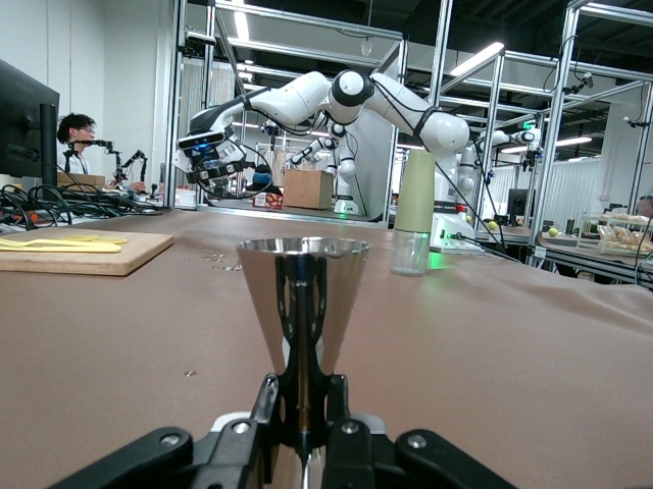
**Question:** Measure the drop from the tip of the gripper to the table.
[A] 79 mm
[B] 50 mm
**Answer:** [B]

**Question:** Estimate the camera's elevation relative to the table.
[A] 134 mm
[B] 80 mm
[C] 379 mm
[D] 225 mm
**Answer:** [A]

